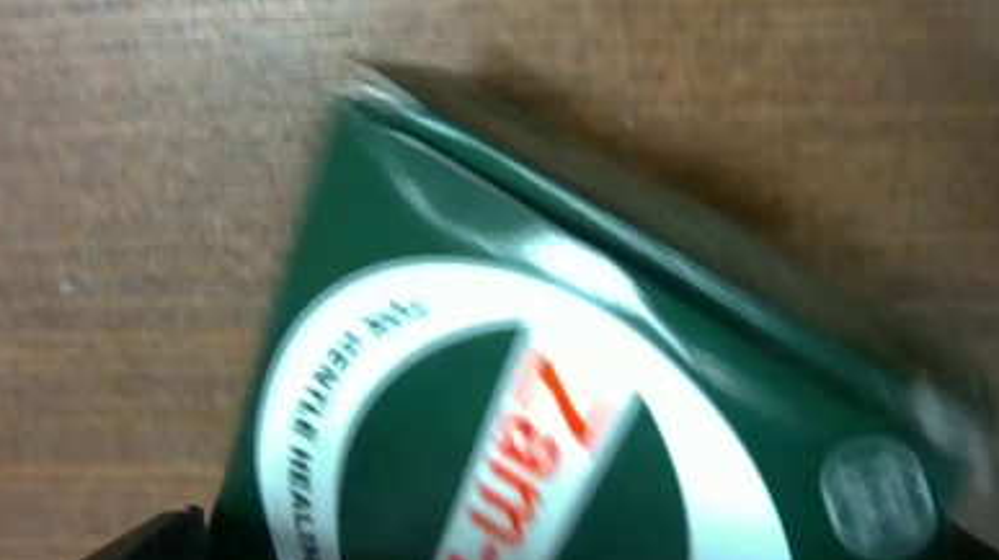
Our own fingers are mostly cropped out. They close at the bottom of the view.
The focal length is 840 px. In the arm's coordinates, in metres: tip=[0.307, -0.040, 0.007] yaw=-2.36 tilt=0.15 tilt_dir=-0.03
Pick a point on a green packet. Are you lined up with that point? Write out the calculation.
Green packet: at (602, 458)
Going straight down, the gripper lands at: (552, 554)
Error right in the image ≈ 0.006 m
Error up in the image ≈ 0.018 m
Image right, in the arm's axes = (cos(yaw), sin(yaw)) = (cos(-2.36), sin(-2.36)) = (-0.710, -0.704)
Image up, in the arm's axes = (-sin(yaw), cos(yaw)) = (0.704, -0.710)
Move = error right × image right + error up × image up = 0.006 × (-0.710, -0.704) + 0.018 × (0.704, -0.710) = (0.008, -0.017) m
Target = tip + move = (0.307, -0.040) + (0.008, -0.017) = (0.315, -0.057) m
Length of the move = √(0.008² + (-0.017)²) = 0.019 m
Lined up (within 0.02 m)? 0.019 < 0.02, so yes
